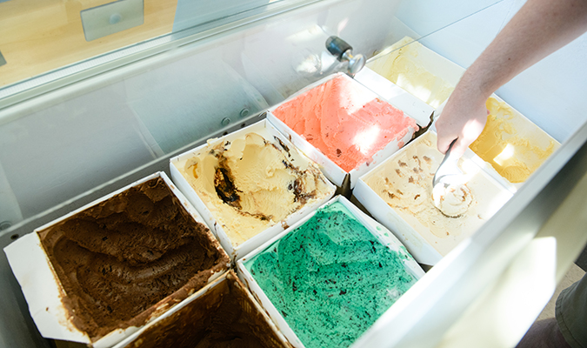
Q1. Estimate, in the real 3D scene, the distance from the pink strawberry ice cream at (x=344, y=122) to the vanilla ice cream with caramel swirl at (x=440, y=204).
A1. approx. 0.26 m

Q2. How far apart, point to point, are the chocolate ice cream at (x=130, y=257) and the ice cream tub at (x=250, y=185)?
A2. approx. 0.23 m

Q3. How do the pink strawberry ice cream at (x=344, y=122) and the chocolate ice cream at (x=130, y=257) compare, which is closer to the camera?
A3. the chocolate ice cream

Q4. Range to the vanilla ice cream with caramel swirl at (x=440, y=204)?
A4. approx. 0.74 m

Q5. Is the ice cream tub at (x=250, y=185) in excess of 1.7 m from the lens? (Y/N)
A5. N

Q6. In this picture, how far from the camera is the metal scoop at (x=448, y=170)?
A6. approx. 0.74 m

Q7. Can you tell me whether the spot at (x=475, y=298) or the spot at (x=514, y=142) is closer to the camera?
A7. the spot at (x=475, y=298)

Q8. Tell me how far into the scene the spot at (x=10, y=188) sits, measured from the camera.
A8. approx. 0.55 m

